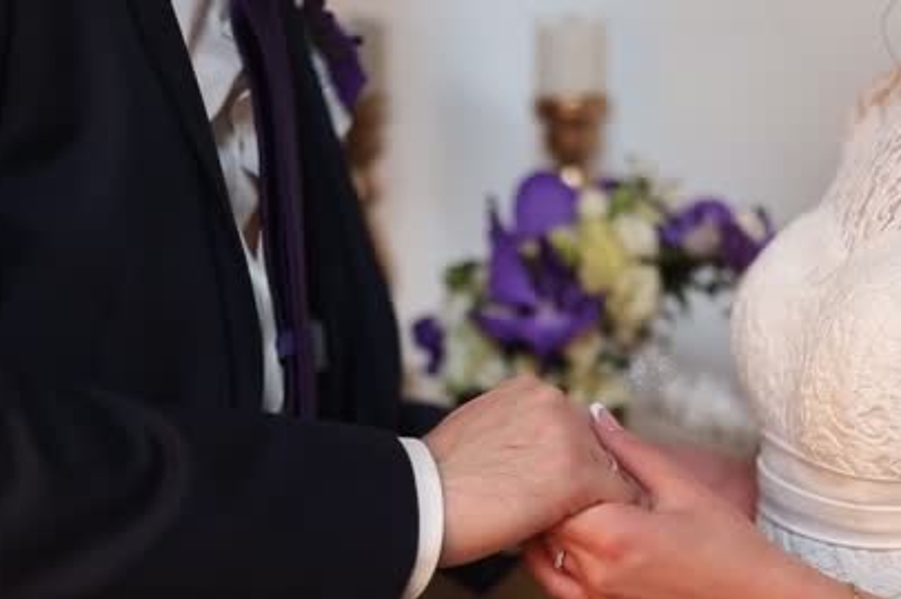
Estimate depth: the flower bouquet. (Unit: metres) Digits only.
1.72
Checking: how far is the white shirt cuff from my camera right now (metres)? Digits only.
1.19
Need depth of the white candle located at (571,58) from the camera. (Unit: metres) Digits only.
1.89
What's the camera's distance to pixel (61,222) (metres)? Digits only.
1.18
Pixel (7,140): less than 0.73 metres from camera? True or false?
False.
From the camera, how far is pixel (602,116) (metres)? Digits only.
1.95
